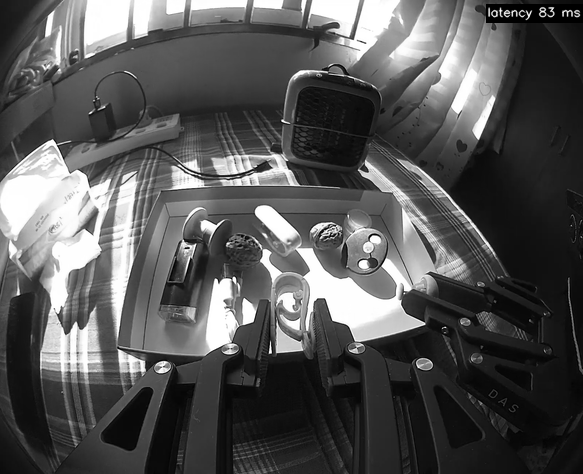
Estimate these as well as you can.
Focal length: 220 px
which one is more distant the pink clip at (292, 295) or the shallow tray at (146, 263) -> shallow tray
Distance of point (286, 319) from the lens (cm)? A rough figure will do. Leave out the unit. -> 13
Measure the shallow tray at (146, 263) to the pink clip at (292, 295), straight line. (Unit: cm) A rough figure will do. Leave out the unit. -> 12
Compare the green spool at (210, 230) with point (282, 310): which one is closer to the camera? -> point (282, 310)
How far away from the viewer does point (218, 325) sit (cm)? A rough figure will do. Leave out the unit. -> 15
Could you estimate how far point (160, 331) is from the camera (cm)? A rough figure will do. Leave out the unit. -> 14
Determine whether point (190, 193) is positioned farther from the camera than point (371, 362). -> Yes.
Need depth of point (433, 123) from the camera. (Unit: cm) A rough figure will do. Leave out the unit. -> 53
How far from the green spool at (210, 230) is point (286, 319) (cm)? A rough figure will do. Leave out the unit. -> 9
